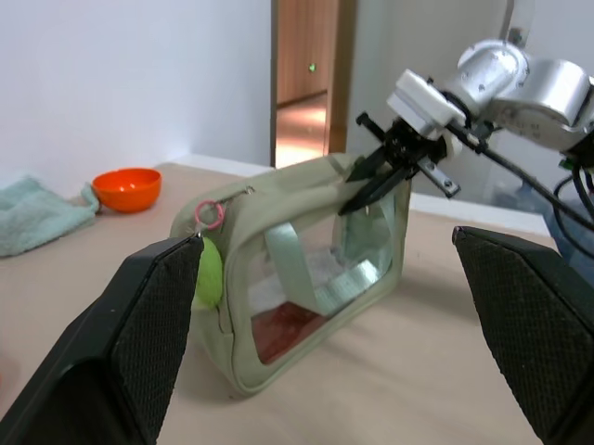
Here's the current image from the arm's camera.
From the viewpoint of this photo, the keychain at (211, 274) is 0.244 metres away.
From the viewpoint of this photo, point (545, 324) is 0.067 metres away.
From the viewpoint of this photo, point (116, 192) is 0.566 metres away.
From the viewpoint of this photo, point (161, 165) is 0.823 metres away.
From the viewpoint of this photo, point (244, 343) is 0.280 metres away.
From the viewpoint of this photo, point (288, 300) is 0.309 metres away.
